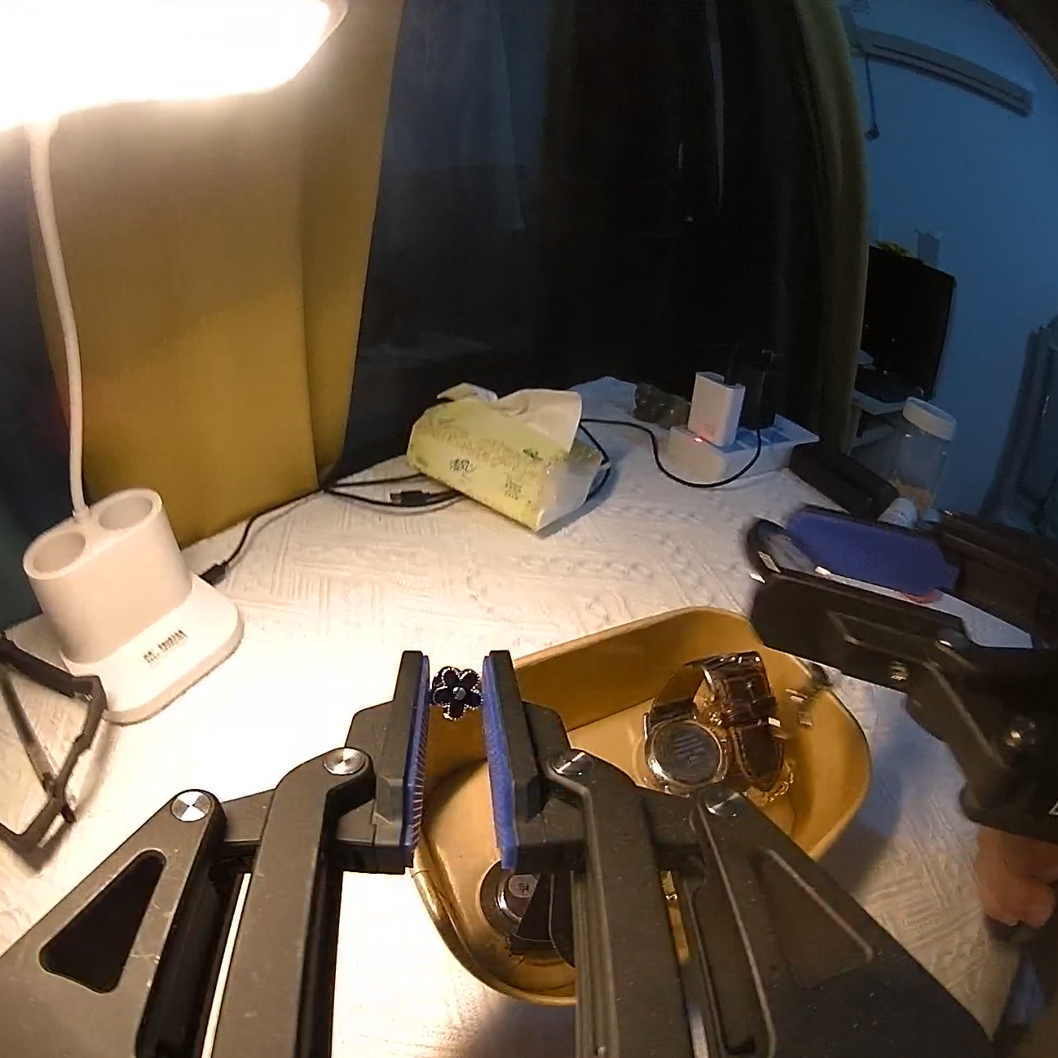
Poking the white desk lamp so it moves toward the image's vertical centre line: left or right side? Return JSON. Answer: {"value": "left"}
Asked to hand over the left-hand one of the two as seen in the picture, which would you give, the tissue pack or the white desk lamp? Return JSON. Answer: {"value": "the white desk lamp"}
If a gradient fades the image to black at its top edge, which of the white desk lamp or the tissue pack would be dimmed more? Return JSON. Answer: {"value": "the tissue pack"}
